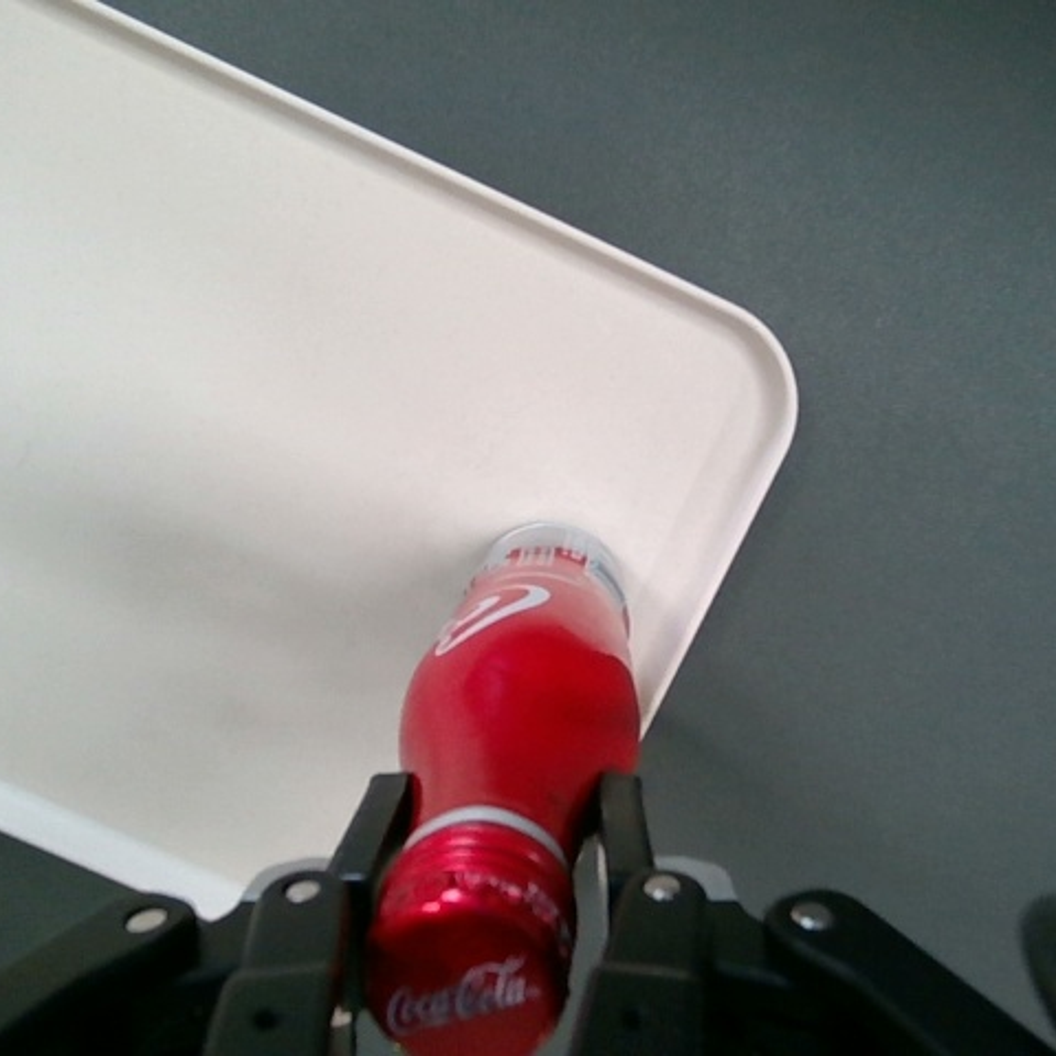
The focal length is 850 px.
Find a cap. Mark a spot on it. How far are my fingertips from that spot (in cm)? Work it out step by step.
Where the fingertips would meet: pixel (493, 820), depth: about 15.5 cm
Cap: pixel (476, 911), depth: about 11.3 cm
Ahead = object depth - fingertip depth = 11.3 - 15.5 = -4.2 cm
Right of the fingertips: about 0.0 cm
Down from the fingertips: about -0.2 cm
Straight-line distance = sqrt(ahead^2 + right^2 + down^2) = sqrt((-4.2)^2 + 0.0^2 + (-0.2)^2) = 4.2 cm
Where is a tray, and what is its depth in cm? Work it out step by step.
Position in the image: (207, 375)
Edges: (29, 840), (362, 131)
Span in the image = sqrt((362 - 29)^2 + (840 - 131)^2) = 783 px
True span: about 27.2 cm
Distance = focal length * true span / span in the image = 850 * 27.2 / 783 = 29.5 cm
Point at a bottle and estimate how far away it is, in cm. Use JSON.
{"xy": [520, 713], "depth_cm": 15.4}
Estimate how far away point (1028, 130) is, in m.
0.268
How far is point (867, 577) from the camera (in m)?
0.288
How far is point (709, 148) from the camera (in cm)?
26.9
